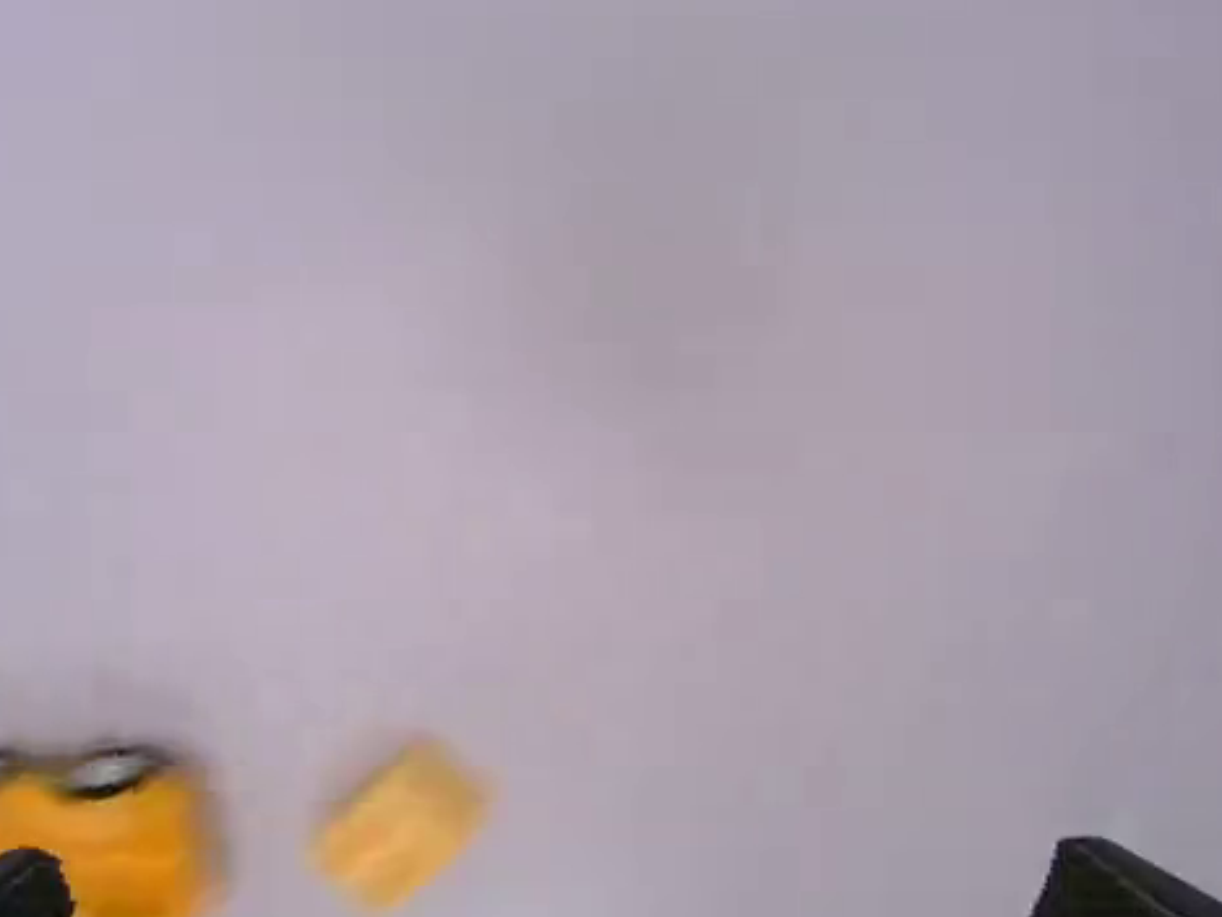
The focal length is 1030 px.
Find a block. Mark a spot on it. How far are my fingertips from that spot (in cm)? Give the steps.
Where the fingertips would meet: pixel (560, 902), depth ≈ 9.5 cm
Block: pixel (399, 824), depth ≈ 30.8 cm
Ahead = object depth − fingertip depth = 30.8 − 9.5 = 21.3 cm
Right of the fingertips ≈ -4.7 cm
Down from the fingertips ≈ 5.5 cm
Distance = √(ahead² + right² + down²) = √(21.3² + (-4.7)² + 5.5²) = 22.5 cm
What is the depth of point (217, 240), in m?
0.276
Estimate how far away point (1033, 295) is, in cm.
26.6
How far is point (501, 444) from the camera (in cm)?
28.8
